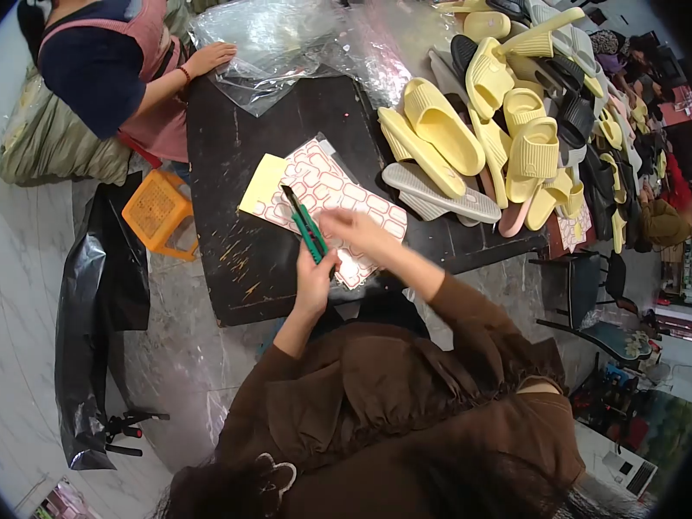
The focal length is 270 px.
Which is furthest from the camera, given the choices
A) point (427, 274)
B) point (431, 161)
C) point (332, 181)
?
point (332, 181)

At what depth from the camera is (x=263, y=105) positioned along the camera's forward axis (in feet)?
1.70

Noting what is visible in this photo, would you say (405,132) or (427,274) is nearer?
(427,274)

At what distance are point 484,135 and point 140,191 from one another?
1.22 metres

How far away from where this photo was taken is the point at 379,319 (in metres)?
0.76

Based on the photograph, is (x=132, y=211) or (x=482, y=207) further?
(x=132, y=211)

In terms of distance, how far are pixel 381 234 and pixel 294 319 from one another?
184 millimetres

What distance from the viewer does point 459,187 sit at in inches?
19.40

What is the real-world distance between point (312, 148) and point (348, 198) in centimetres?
13.6

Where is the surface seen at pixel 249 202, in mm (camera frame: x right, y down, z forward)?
(-200, -120, 518)

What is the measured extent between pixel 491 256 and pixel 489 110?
0.38 metres

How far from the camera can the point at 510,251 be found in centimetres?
64.8

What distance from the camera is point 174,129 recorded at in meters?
0.60

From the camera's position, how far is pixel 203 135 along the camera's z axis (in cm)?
50.8

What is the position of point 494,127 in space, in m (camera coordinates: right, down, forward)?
(0.316, -0.276, 0.443)

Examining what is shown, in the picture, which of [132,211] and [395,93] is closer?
[395,93]

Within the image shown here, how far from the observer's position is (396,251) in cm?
38.8

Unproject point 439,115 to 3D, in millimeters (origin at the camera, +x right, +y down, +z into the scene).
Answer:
(205, -308, 483)

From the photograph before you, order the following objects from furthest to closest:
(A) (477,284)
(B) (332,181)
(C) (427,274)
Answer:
1. (A) (477,284)
2. (B) (332,181)
3. (C) (427,274)

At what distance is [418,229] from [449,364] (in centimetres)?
41.5

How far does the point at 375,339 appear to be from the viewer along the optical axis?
0.884 feet

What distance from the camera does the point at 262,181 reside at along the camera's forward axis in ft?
1.70

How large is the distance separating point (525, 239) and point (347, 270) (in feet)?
1.77
